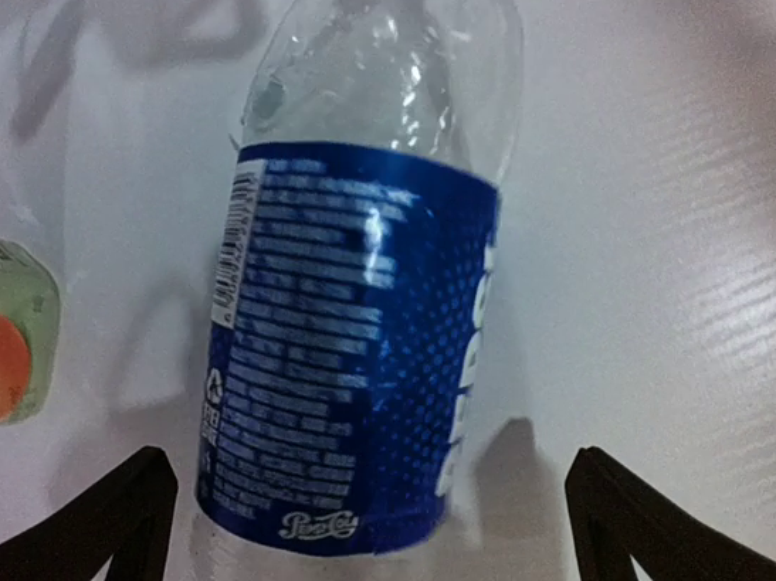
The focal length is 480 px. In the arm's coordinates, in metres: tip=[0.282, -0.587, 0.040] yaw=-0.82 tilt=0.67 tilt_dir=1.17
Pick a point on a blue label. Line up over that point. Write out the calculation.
Blue label: at (353, 265)
Going straight down, the gripper lands at: (369, 482)
Error right in the image: about 0.004 m
Error up in the image: about 0.044 m
Image right, in the arm's axes = (cos(yaw), sin(yaw)) = (cos(-0.82), sin(-0.82)) = (0.682, -0.731)
Image up, in the arm's axes = (-sin(yaw), cos(yaw)) = (0.731, 0.682)
Move = error right * image right + error up * image up = 0.004 * (0.682, -0.731) + 0.044 * (0.731, 0.682) = (0.035, 0.027) m
Target = tip + move = (0.282, -0.587) + (0.035, 0.027) = (0.317, -0.560) m
Length of the move = sqrt(0.035^2 + 0.027^2) = 0.044 m
Already lined up (within 0.02 m)? 0.044 >= 0.02, so no
